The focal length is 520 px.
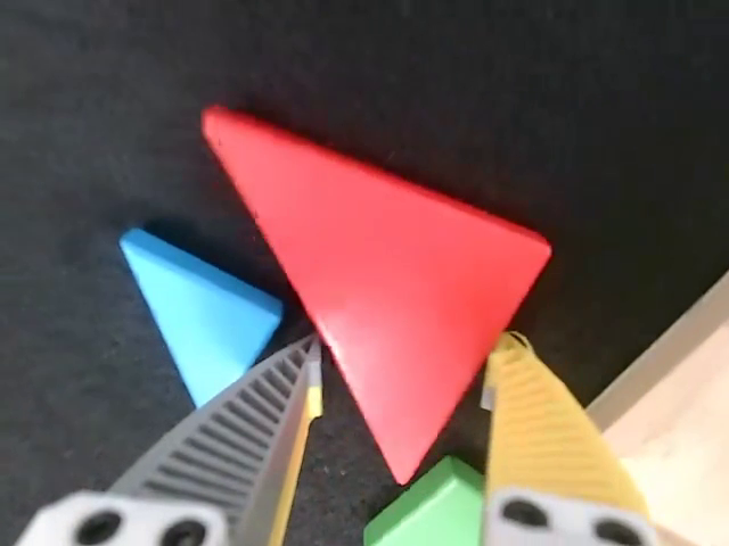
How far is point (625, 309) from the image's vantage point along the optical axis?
11.2 centimetres

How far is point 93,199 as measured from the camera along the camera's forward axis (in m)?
0.105

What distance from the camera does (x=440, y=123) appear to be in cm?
9.7

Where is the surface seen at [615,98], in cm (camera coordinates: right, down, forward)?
(4.8, -3.0, 9.4)

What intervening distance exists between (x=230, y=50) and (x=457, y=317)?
2.60 inches

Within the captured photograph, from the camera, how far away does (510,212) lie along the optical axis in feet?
0.340

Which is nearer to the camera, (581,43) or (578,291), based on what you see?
(581,43)

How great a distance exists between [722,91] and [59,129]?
4.82 inches

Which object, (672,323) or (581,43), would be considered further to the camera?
(672,323)

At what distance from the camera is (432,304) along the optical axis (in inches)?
4.09

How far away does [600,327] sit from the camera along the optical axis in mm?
114

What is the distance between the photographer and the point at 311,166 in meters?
0.093

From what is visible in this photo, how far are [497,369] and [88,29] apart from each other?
100mm

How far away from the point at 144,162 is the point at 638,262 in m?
0.102

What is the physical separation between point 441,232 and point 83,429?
4.04 inches

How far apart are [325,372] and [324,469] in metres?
0.031

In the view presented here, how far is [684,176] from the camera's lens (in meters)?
0.100

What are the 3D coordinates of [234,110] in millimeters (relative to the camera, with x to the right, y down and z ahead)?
(-22, -29, 96)

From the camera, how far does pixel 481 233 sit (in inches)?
3.86

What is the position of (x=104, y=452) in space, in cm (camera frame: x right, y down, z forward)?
(-6.4, 4.8, 13.4)
